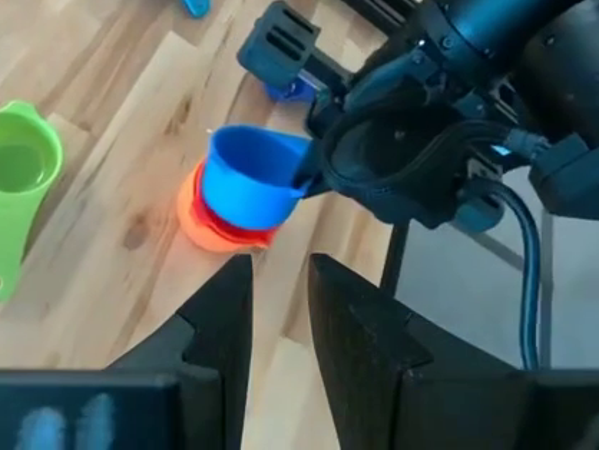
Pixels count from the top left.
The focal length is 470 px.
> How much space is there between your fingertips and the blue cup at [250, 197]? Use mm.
197 millimeters.
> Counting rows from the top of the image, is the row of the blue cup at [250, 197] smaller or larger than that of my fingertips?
Smaller.
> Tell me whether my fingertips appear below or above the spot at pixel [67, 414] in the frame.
Above.
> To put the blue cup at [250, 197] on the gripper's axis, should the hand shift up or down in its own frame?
Down.
